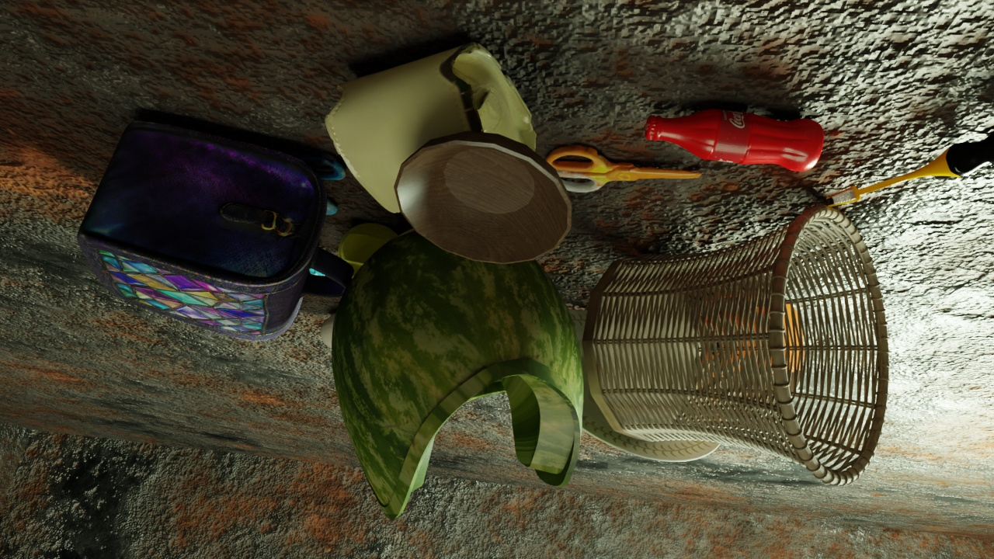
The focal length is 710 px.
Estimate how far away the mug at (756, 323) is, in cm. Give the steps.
Opposite edges: (699, 322), (804, 340)
Real size across the view ≈ 12.0 cm
Size in the image = sqrt((804 - 699)^2 + (340 - 322)^2) = 107 px
Depth = focal length * real size / size in the image = 710 * 12.0 / 107 = 79.6 cm
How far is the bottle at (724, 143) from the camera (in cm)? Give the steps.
Opposite edges: (645, 128), (822, 147)
Real size across the view ≈ 12.6 cm
Size in the image = sqrt((822 - 645)^2 + (147 - 128)^2) = 178 px
Depth = focal length * real size / size in the image = 710 * 12.6 / 178 = 50.3 cm
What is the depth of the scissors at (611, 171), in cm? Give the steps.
Opposite edges: (557, 172), (701, 173)
Real size across the view ≈ 11.8 cm
Size in the image = sqrt((701 - 557)^2 + (173 - 172)^2) = 144 px
Depth = focal length * real size / size in the image = 710 * 11.8 / 144 = 58.2 cm
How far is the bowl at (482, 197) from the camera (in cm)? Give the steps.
Opposite edges: (396, 197), (569, 197)
Real size across the view ≈ 11.3 cm
Size in the image = 569 - 396 = 173 px
Depth = focal length * real size / size in the image = 710 * 11.3 / 173 = 46.4 cm
